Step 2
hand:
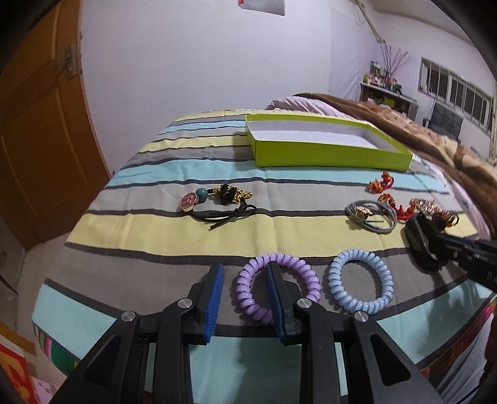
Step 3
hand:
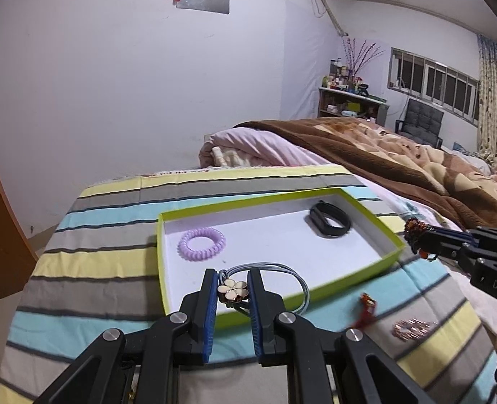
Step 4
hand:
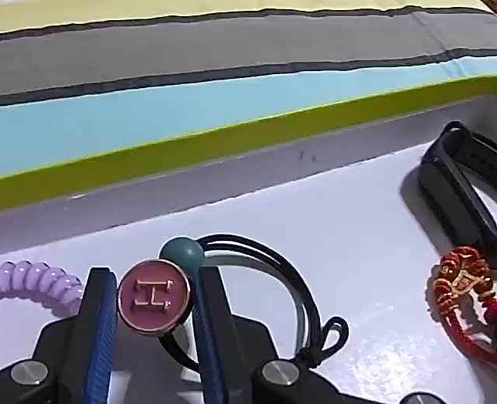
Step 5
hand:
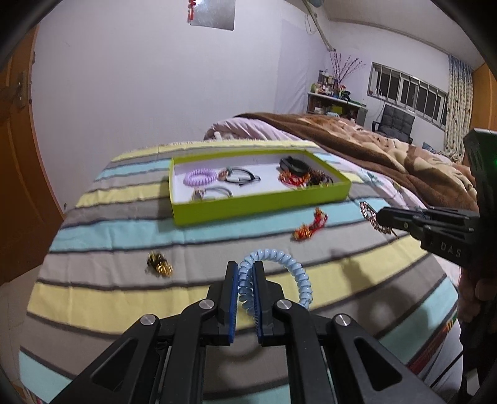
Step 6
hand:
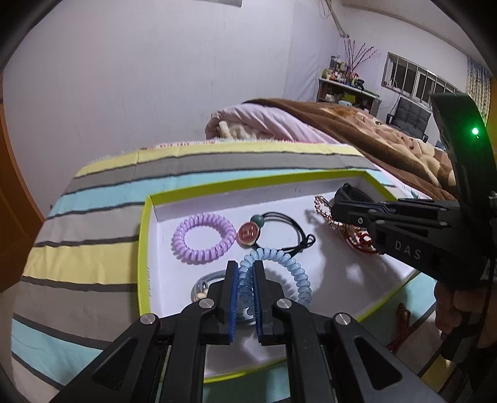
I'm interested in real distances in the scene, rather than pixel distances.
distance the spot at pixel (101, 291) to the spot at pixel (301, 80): 220.3 centimetres
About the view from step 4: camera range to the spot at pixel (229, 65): 22.5 centimetres
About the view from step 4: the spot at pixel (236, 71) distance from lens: 22.3 centimetres
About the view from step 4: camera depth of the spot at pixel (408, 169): 19.6 centimetres
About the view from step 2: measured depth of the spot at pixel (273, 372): 7.7 centimetres
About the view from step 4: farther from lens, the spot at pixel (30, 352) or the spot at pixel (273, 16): the spot at pixel (273, 16)
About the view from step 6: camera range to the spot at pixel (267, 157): 28.9 centimetres
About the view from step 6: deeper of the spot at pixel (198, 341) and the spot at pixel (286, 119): the spot at pixel (286, 119)
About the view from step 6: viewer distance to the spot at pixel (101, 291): 11.6 centimetres
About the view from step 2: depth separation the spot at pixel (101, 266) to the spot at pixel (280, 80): 113.7 centimetres
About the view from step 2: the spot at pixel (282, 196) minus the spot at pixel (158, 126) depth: -88.6 centimetres
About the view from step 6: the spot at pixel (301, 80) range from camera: 157.4 centimetres
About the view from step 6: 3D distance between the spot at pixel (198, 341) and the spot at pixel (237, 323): 6.7 centimetres
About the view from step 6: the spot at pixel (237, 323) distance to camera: 11.5 centimetres
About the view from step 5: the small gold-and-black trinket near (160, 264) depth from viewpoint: 17.4 centimetres
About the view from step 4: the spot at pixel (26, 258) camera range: 13.9 centimetres
